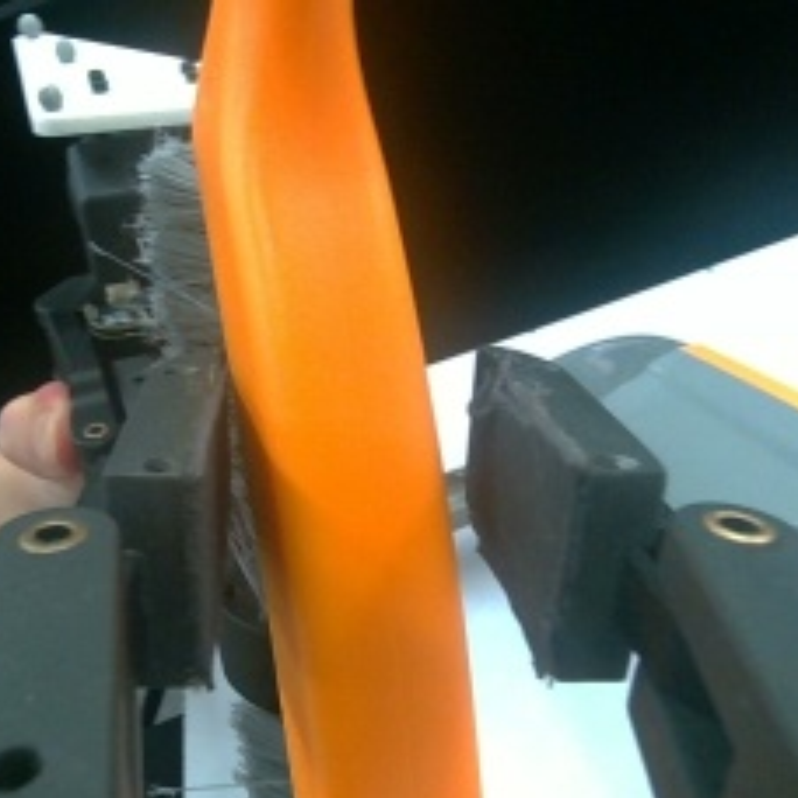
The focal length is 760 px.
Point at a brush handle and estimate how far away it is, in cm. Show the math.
Pixel: (299, 211)
Endpoints: (246, 434), (429, 406)
Size in the image = √((429 - 246)² + (434 - 406)²) = 185 px
True size ≈ 2.2 cm
Depth = focal length · true size / size in the image = 760 · 2.2 / 185 = 9.0 cm
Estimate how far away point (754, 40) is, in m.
1.030
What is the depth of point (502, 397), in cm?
9.4
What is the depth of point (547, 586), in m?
0.081
